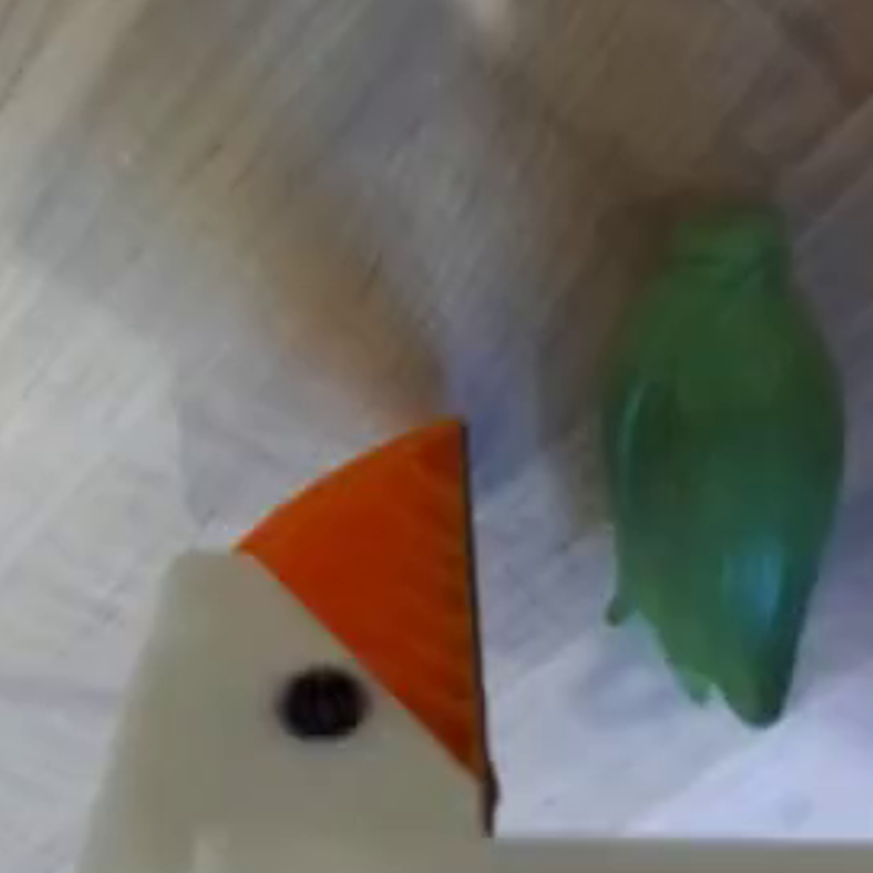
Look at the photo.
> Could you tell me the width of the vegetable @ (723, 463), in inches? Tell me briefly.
The breadth of the vegetable @ (723, 463) is about 1.5 inches.
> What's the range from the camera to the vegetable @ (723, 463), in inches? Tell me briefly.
From where the picture was taken, the vegetable @ (723, 463) is about 7.1 inches away.
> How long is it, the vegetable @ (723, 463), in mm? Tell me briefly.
The estimated length of the vegetable @ (723, 463) is 87 millimetres.
